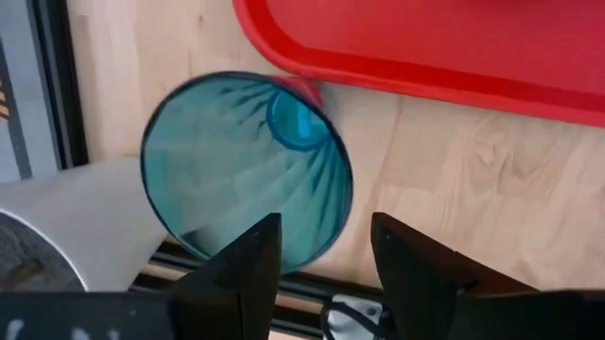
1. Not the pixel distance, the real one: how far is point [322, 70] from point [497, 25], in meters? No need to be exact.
0.13 meters
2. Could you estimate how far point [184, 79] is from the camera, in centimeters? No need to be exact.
26 centimeters, roughly.
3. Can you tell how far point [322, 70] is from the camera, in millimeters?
Roughly 225 millimeters from the viewpoint.
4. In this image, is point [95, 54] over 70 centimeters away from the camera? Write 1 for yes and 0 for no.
0
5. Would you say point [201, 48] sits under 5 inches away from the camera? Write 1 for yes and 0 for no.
0
